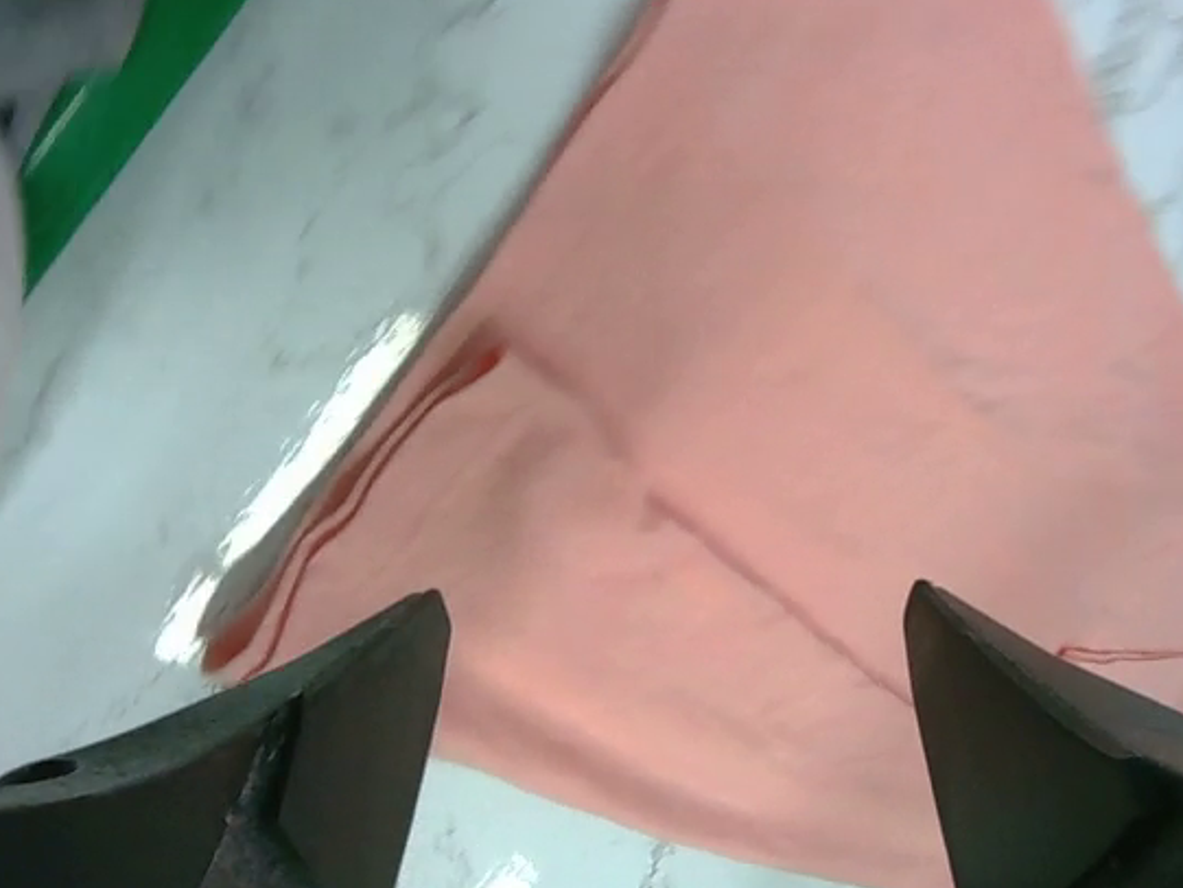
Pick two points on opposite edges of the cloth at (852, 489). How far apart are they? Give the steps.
Real size: about 33.6 cm
Edges: (620, 820), (1103, 133)
Size in the image = sqrt((1103 - 620)^2 + (820 - 133)^2) = 840 px
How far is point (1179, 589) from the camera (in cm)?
54.0
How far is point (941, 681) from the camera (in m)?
0.12
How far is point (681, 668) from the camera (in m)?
0.34
